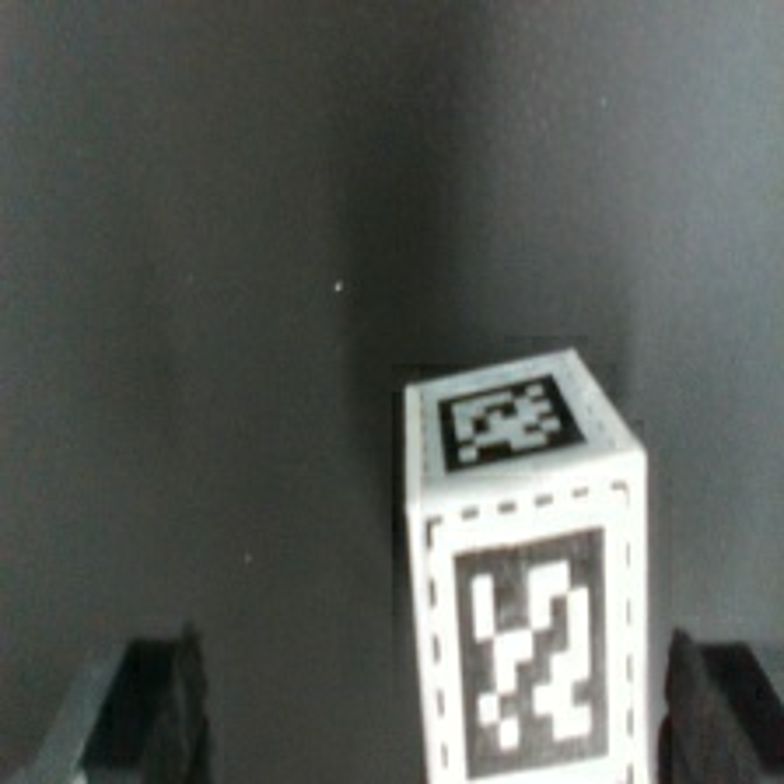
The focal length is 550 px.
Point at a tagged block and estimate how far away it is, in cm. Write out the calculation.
Pixel: (526, 484)
Opposite edges: (414, 567), (645, 567)
Apparent size = 645 − 414 = 231 px
True size ≈ 3.0 cm
Depth = focal length × true size / apparent size = 550 × 3.0 / 231 = 7.1 cm
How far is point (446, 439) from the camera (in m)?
0.086
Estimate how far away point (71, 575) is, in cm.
10.8
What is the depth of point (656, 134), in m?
0.094
